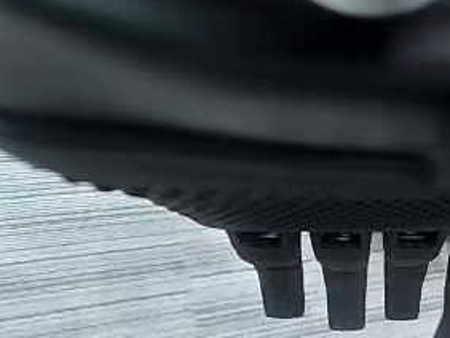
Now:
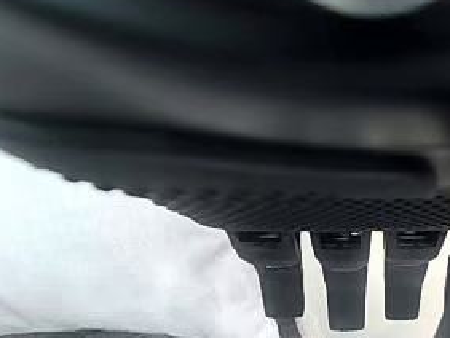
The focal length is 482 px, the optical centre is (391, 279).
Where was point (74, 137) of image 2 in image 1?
on the gripper
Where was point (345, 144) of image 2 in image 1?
on the gripper
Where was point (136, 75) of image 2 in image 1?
on the gripper
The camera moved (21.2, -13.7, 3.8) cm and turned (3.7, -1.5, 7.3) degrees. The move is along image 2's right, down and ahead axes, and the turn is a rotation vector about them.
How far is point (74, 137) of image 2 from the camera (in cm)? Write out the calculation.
Same point in image 1: it moves with the camera, so can't triangulate
Depth by eye ≈ 6.1 cm
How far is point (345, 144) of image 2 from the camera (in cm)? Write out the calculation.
Same point in image 1: it moves with the camera, so can't triangulate
Depth by eye ≈ 6.3 cm
